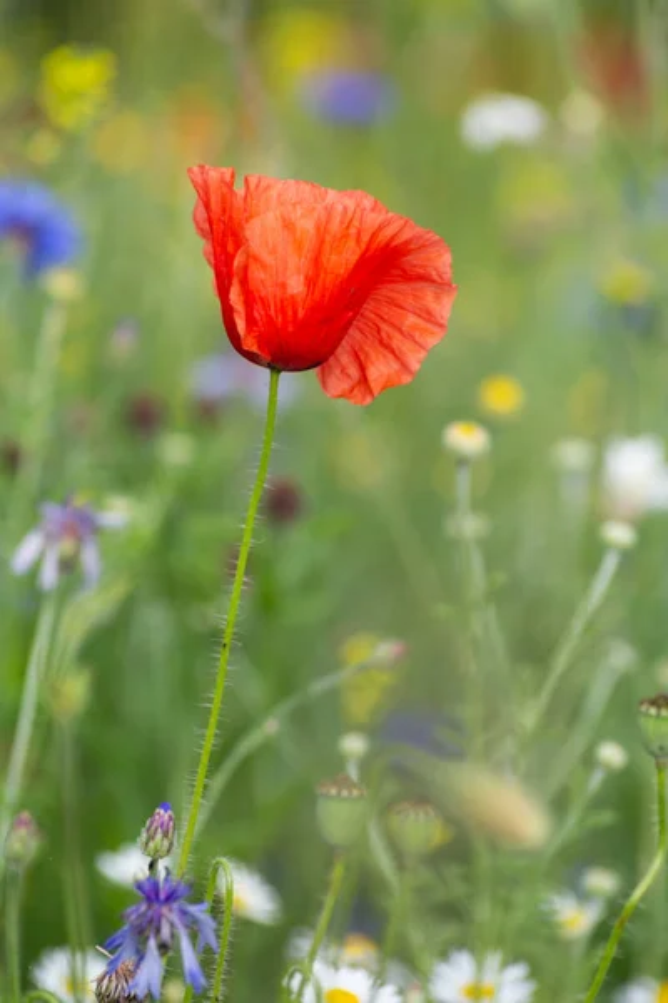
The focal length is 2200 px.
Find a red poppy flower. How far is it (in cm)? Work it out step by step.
Location: (323, 280)
Endpoints: (189, 173), (433, 343)
Size in pixels = √((433 - 189)² + (343 - 173)²) = 297 px
Actual size ≈ 6.5 cm
Distance = focal length · actual size / size in pixels = 2200 · 6.5 / 297 = 48.1 cm
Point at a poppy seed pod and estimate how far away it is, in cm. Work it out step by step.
Location: (341, 811)
Endpoints: (339, 774), (341, 848)
Size in pixels = √((341 - 339)² + (848 - 774)²) = 74 px
Actual size ≈ 1.8 cm
Distance = focal length · actual size / size in pixels = 2200 · 1.8 / 74 = 53.5 cm
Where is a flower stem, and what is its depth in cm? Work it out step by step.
Location: (232, 621)
Endpoints: (182, 871), (278, 375)
Size in pixels = √((278 - 182)² + (871 - 375)²) = 505 px
Actual size ≈ 10.7 cm
Distance = focal length · actual size / size in pixels = 2200 · 10.7 / 505 = 46.6 cm
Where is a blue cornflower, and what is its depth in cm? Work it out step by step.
Location: (161, 935)
Endpoints: (139, 998), (179, 881)
Size in pixels = √((179 - 139)² + (998 - 881)²) = 124 px
Actual size ≈ 2.5 cm
Distance = focal length · actual size / size in pixels = 2200 · 2.5 / 124 = 44.4 cm
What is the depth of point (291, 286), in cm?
47.5
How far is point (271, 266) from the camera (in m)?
0.472
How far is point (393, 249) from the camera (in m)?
0.482
